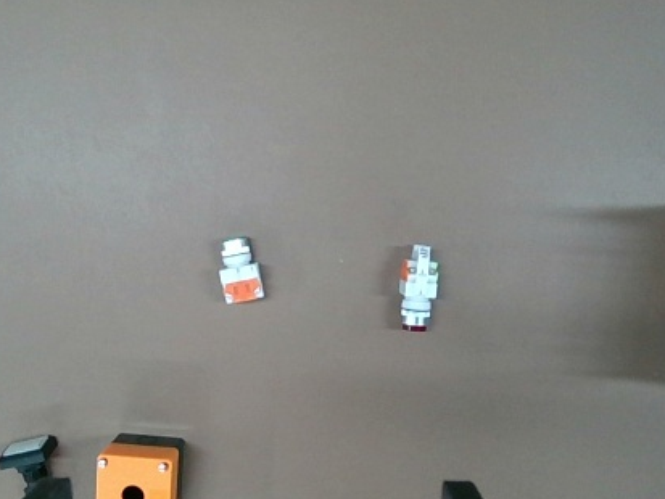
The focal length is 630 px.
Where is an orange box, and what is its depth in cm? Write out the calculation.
Pixel: (139, 466)
Endpoints: (97, 483), (179, 487)
Size in pixels = sqrt((179 - 97)^2 + (487 - 483)^2) = 82 px
True size ≈ 7.7 cm
Distance from the camera = focal length * true size / size in pixels = 630 * 7.7 / 82 = 59.2 cm
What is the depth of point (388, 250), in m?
0.630
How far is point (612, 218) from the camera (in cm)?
62.4
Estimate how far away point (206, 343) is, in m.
0.640
